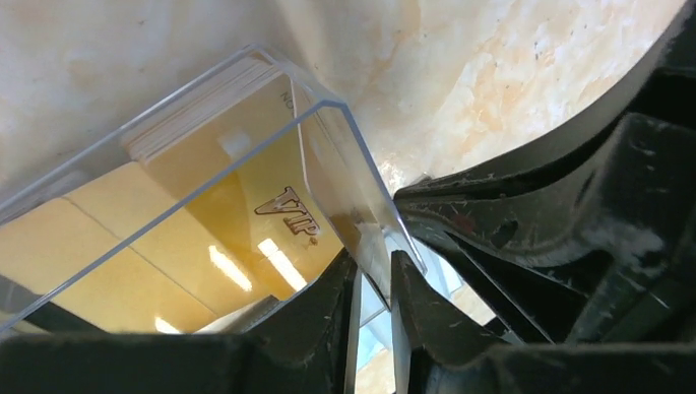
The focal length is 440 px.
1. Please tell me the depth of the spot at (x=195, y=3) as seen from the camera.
14.6 cm
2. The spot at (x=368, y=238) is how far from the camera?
15.0 cm
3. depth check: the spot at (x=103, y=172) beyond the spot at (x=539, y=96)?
No
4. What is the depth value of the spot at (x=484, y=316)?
36.1 cm
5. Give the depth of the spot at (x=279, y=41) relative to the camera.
16.5 cm
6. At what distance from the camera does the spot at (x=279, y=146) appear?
14.9 cm
